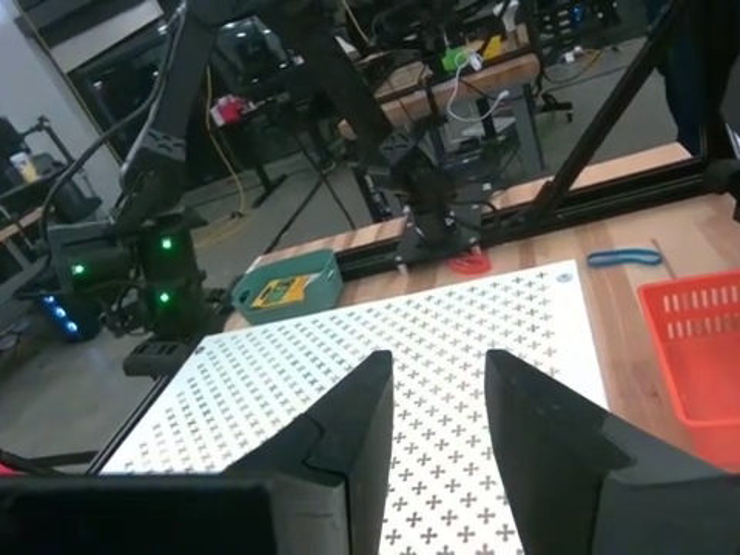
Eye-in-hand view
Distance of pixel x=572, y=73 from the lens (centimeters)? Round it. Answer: 328 centimeters
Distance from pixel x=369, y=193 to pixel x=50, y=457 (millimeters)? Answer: 1945 millimeters
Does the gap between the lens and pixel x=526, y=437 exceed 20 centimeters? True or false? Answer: False
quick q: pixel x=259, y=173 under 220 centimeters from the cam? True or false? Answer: False
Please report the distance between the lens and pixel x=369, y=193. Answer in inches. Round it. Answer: 105 inches
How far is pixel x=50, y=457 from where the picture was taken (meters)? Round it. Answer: 2.31 meters
